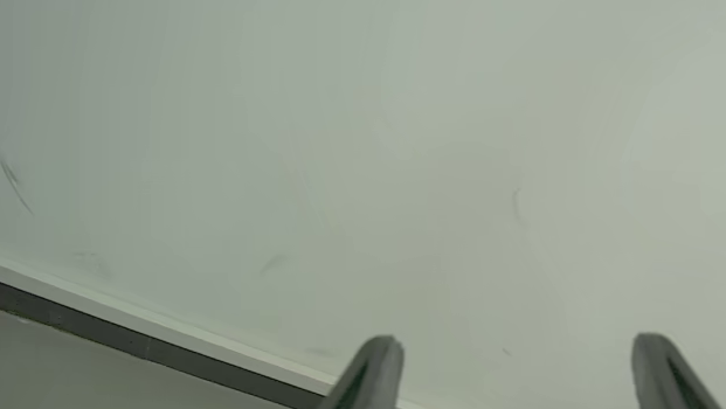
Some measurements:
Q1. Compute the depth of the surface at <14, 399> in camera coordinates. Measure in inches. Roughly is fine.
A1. About 26 in.

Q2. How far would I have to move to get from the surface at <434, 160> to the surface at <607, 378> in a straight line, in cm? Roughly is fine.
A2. Around 34 cm, point to point.

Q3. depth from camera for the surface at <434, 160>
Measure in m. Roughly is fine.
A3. It's roughly 0.58 m from the lens.

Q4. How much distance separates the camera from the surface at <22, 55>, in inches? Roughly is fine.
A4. Depth: 25 in.

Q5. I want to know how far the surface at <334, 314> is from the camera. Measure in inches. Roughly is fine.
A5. Roughly 27 in from the viewpoint.

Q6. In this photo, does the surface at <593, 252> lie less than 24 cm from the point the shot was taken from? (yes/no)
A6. No

